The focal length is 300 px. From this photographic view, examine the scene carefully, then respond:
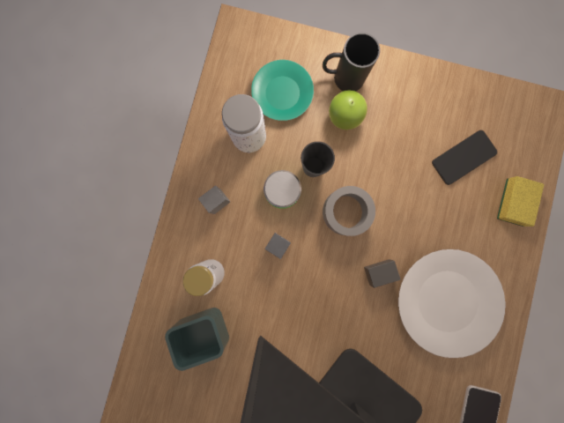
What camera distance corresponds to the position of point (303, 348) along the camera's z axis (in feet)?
2.24

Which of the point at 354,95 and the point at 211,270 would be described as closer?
the point at 211,270

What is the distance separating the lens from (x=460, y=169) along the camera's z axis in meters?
0.70

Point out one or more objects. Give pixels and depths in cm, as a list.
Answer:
- plate [283,89]: 71.6 cm
- cup [317,159]: 70.6 cm
- cube [278,246]: 65.6 cm

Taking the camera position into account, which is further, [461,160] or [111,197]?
[111,197]

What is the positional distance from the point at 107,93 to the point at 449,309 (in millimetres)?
1677

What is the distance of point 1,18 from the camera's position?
1.50 meters

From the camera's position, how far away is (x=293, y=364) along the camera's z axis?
581 millimetres

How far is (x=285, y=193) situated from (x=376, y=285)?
11.16 inches

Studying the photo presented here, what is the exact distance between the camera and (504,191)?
702 millimetres

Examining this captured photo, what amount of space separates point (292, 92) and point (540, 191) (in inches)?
23.96

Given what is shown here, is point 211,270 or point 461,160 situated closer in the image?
point 211,270

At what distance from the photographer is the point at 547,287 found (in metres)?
1.42

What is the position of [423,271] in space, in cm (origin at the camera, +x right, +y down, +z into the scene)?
(32.3, 13.8, 68.4)

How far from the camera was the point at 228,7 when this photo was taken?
73.3cm

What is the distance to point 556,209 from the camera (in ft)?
4.74

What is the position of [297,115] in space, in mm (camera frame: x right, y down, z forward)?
(36, -224, 697)

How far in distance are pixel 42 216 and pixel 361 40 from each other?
1.59 m
